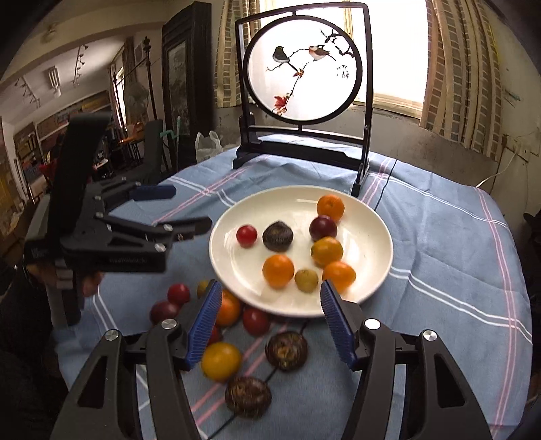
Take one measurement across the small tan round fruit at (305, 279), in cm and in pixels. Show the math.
Physical size ≈ 2.7 cm
Endpoints: (301, 290), (311, 269)
Apparent size = sqrt((311 - 301)^2 + (290 - 269)^2) = 23 px
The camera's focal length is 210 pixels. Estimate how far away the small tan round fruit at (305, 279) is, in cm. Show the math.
Depth = focal length * physical size / apparent size = 210 * 2.7 / 23 = 24.7 cm
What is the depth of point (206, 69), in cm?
120.1
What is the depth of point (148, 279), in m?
0.265
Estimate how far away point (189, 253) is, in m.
0.308
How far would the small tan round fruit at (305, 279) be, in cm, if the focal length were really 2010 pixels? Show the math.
Depth = focal length * physical size / apparent size = 2010 * 2.7 / 23 = 236.0 cm
